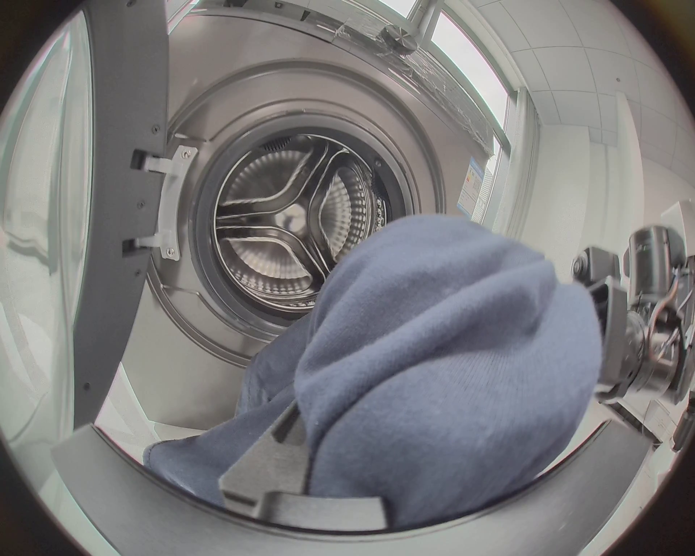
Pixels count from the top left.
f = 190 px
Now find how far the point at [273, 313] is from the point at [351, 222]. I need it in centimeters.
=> Around 37.6 cm.
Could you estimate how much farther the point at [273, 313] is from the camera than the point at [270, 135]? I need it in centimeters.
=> The point at [273, 313] is farther by 13.0 cm.
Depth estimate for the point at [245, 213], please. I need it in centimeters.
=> Maybe 43.2 cm.
